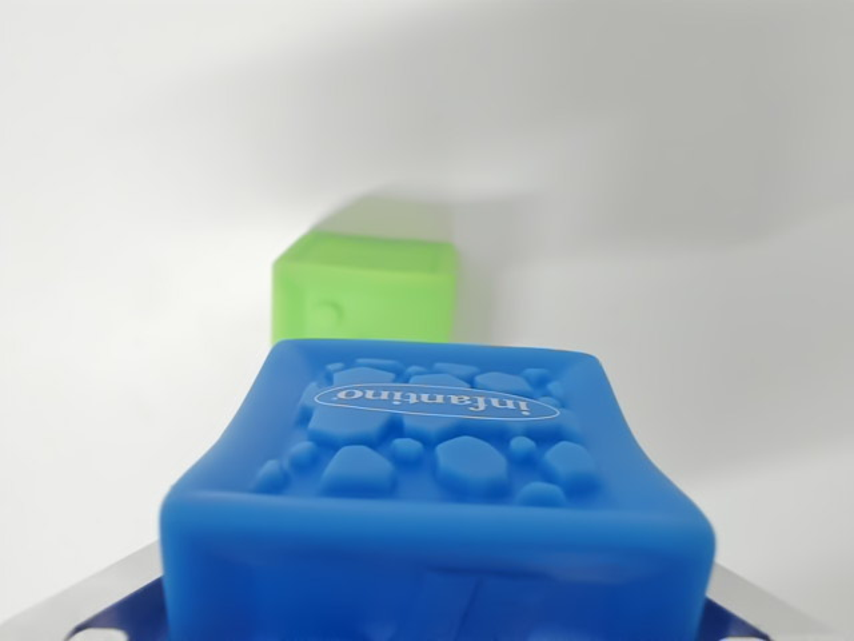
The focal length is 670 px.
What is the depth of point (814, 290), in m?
0.249
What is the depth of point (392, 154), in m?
0.237
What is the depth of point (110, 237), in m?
0.246
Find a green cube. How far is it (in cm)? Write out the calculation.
Location: (342, 286)
Endpoints: (274, 286), (455, 286)
Size in the image = 455 − 274 = 181 px
Physical size ≈ 5.3 cm
Depth = focal length × physical size / size in the image = 670 × 5.3 / 181 = 19.6 cm
